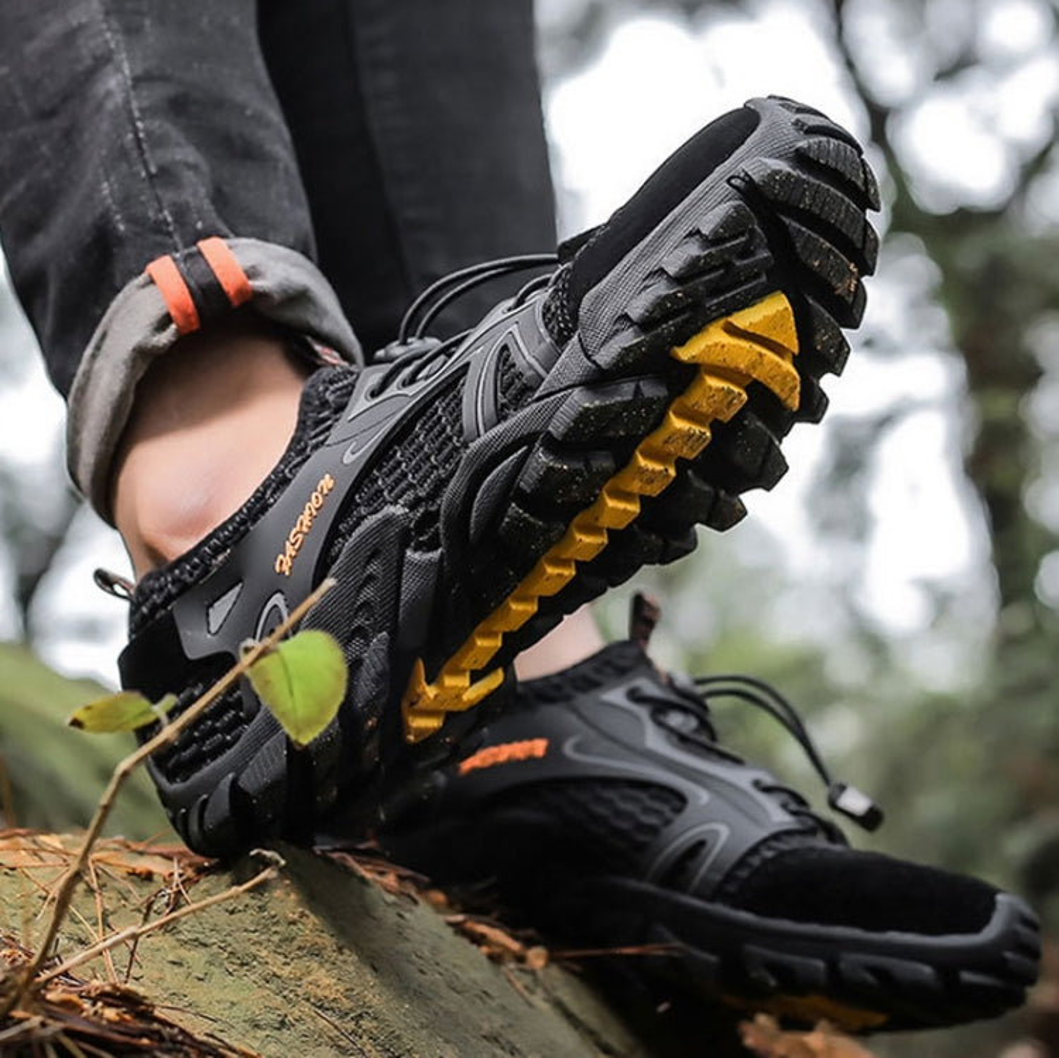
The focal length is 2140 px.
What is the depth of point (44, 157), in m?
0.69
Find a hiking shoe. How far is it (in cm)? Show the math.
Location: (516, 466)
Opposite edges: (160, 783), (860, 161)
Apparent span = sqrt((860 - 160)**2 + (783 - 161)**2) = 936 px
Physical span ~ 26.6 cm
Distance = focal length * physical span / apparent span = 2140 * 26.6 / 936 = 60.8 cm
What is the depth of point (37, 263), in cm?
68.8
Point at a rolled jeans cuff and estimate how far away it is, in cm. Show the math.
Location: (180, 315)
Opposite edges: (67, 420), (301, 256)
Apparent span = sqrt((301 - 67)**2 + (420 - 256)**2) = 286 px
Physical span ~ 8.9 cm
Distance = focal length * physical span / apparent span = 2140 * 8.9 / 286 = 66.6 cm
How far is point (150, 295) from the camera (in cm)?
66.1
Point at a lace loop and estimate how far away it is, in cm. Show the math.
Location: (801, 735)
Opposite edges: (712, 675), (880, 824)
Apparent span = sqrt((880 - 712)**2 + (824 - 675)**2) = 225 px
Physical span ~ 8.8 cm
Distance = focal length * physical span / apparent span = 2140 * 8.8 / 225 = 83.7 cm
